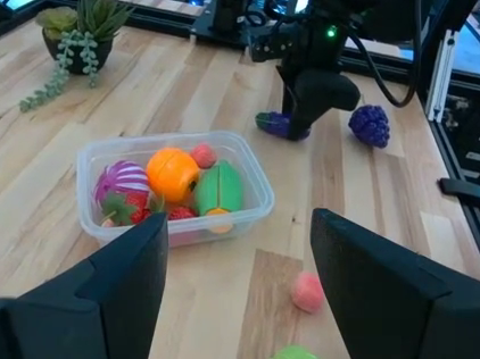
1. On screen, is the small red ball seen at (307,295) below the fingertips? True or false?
True
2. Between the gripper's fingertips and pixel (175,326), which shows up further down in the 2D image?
Pixel (175,326)
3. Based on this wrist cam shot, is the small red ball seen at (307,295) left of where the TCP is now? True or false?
False
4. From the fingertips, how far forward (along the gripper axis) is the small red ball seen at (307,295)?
15.2 cm
